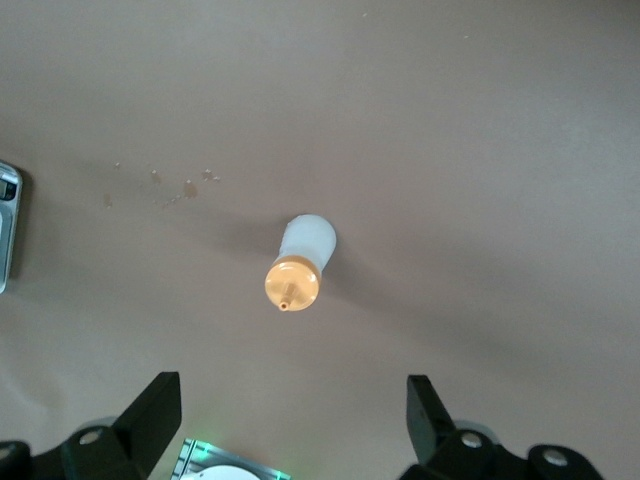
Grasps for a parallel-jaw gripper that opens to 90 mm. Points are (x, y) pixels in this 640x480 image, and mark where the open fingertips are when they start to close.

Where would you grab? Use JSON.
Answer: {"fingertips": [[262, 275], [305, 317]]}

